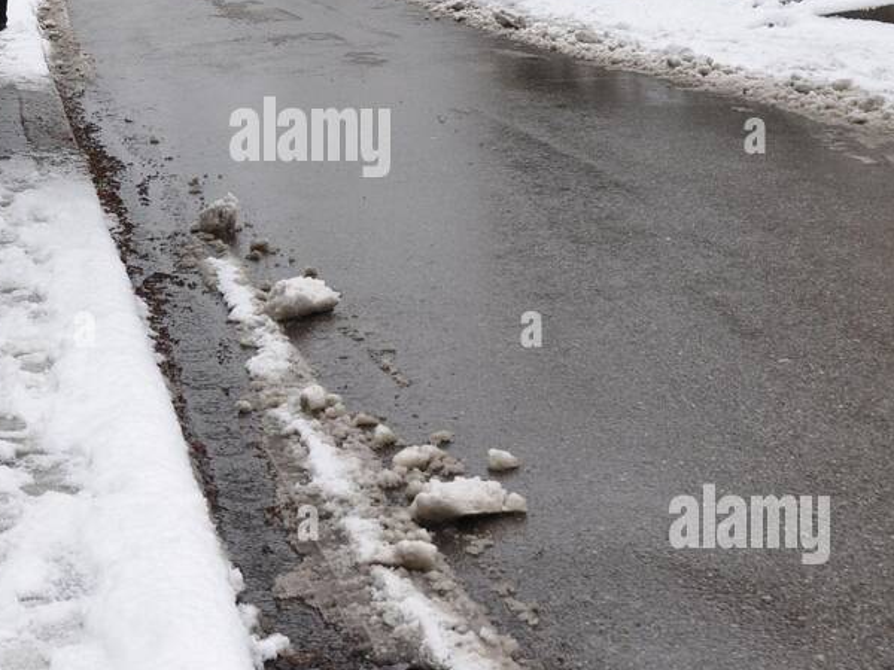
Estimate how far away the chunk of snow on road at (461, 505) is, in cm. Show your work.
Endpoints: (409, 511), (524, 498)
Actual size ~ 29.7 cm
Apparent size = sqrt((524 - 409)**2 + (511 - 498)**2) = 116 px
Focal length ~ 1520 px
Distance = focal length * actual size / apparent size = 1520 * 29.7 / 116 = 389.2 cm
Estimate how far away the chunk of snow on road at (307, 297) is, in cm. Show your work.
Endpoints: (267, 308), (336, 291)
Actual size ~ 27.0 cm
Apparent size = sqrt((336 - 267)**2 + (308 - 291)**2) = 71 px
Distance = focal length * actual size / apparent size = 1520 * 27.0 / 71 = 578.0 cm
